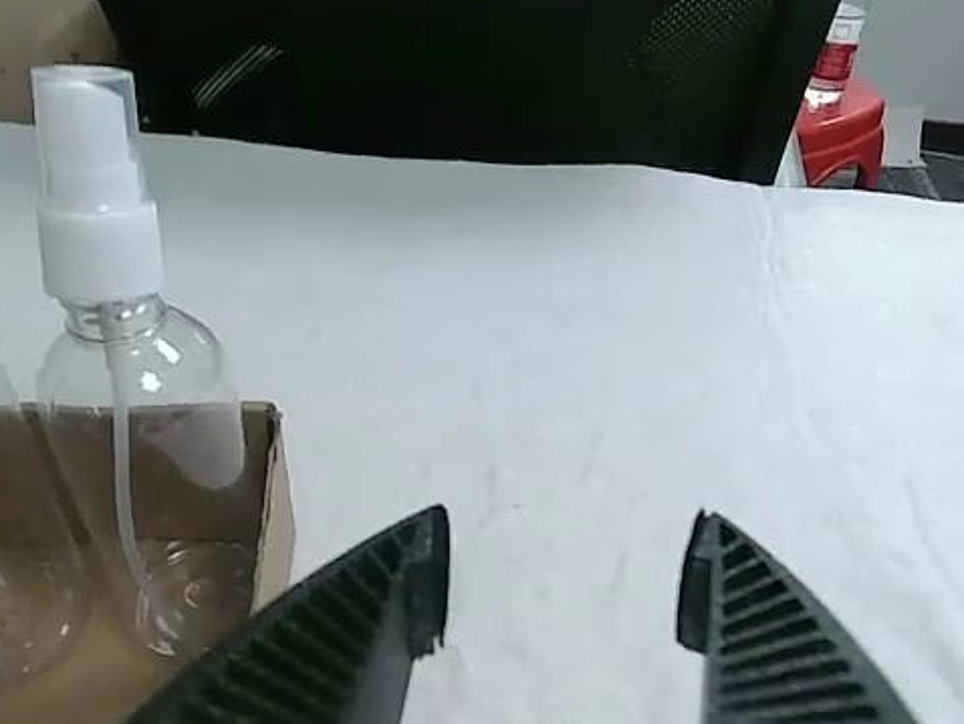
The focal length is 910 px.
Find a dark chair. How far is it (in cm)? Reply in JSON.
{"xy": [493, 7], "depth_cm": 51.7}
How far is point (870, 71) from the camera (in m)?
1.864
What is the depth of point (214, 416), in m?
0.208
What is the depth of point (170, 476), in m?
0.214
